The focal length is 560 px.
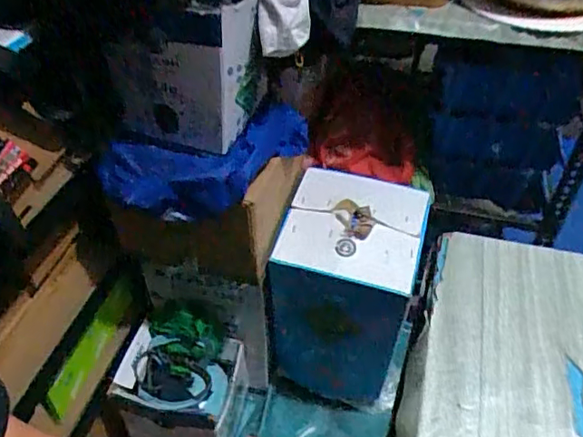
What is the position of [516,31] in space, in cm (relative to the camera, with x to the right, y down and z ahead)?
(33.6, -28.0, 84.9)

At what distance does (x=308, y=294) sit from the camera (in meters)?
1.034

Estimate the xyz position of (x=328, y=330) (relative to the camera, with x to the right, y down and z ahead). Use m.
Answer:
(0.073, 0.221, 1.101)

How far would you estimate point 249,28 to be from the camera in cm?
75.3

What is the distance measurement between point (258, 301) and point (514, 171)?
1.823 ft

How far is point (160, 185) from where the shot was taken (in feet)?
2.739

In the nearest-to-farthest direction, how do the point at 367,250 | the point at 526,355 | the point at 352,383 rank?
the point at 526,355 → the point at 367,250 → the point at 352,383

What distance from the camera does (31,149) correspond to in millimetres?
718

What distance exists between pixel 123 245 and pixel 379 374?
1.934 ft

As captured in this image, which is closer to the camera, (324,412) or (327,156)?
(327,156)

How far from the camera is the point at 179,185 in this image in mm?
831

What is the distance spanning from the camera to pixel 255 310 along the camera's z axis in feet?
3.557

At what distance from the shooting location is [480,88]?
97.7cm

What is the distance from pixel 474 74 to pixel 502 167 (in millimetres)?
230

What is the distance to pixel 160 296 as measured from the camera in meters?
1.076

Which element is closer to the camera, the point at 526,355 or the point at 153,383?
the point at 526,355

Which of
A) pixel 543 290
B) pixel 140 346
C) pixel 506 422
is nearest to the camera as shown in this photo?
pixel 506 422

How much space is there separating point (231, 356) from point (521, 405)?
0.830 meters

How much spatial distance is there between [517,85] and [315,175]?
15.04 inches

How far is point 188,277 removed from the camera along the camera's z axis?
105.4cm

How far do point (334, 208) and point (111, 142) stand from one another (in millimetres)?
406

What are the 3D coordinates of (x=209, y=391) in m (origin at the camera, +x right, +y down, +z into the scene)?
(-0.163, 0.345, 1.106)

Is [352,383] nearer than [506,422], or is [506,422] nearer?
[506,422]
